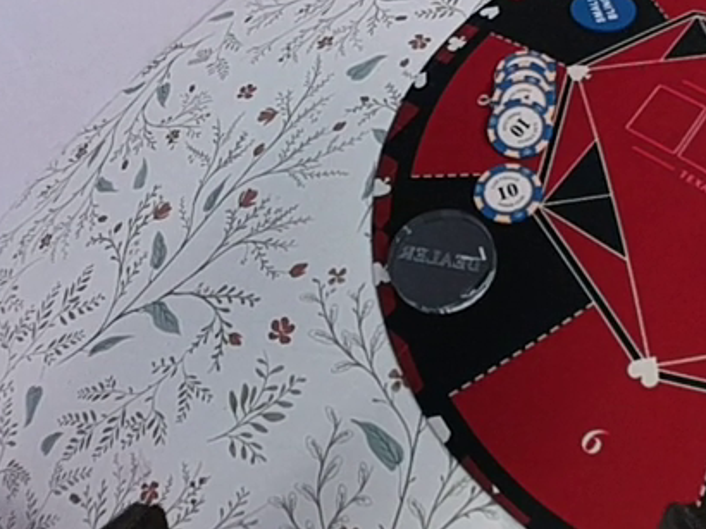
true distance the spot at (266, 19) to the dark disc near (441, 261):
309 millimeters
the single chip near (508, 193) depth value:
327 millimeters
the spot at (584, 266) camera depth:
295 millimeters
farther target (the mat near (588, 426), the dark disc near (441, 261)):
the dark disc
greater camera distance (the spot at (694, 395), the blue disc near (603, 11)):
the blue disc near (603, 11)
